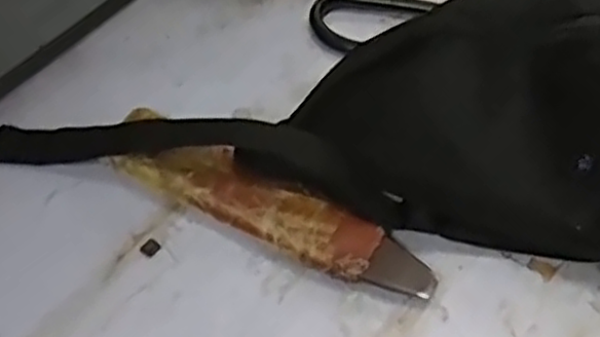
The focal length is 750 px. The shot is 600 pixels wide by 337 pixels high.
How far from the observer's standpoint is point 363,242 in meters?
0.359

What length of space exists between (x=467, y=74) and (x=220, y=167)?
0.133m

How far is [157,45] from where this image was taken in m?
0.461

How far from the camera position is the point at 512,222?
0.357 metres

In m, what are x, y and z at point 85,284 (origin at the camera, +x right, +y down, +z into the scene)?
(-0.104, 0.056, 0.375)

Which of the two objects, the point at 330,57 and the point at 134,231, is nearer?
the point at 134,231

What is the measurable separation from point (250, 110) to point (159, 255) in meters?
0.099

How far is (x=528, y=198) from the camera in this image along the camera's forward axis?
1.162ft

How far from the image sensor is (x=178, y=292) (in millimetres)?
370

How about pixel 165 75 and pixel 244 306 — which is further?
pixel 165 75

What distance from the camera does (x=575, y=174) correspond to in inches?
13.59

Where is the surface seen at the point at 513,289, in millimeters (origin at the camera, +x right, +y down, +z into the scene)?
(102, 58, 356)

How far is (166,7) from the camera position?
0.482 meters

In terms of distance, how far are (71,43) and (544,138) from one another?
288mm

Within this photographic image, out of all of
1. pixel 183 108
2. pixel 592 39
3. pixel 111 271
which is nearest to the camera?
pixel 592 39

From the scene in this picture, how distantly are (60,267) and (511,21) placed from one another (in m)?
0.251

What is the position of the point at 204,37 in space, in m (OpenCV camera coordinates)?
(-0.059, -0.081, 0.466)

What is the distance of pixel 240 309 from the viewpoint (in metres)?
0.363

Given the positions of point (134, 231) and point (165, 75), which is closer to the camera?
point (134, 231)

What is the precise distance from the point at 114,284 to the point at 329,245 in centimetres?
10.7

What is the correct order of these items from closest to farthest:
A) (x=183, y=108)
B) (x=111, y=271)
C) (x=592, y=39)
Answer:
(x=592, y=39)
(x=111, y=271)
(x=183, y=108)

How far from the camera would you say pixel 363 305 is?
1.175ft

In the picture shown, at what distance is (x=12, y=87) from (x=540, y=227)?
1.015 ft
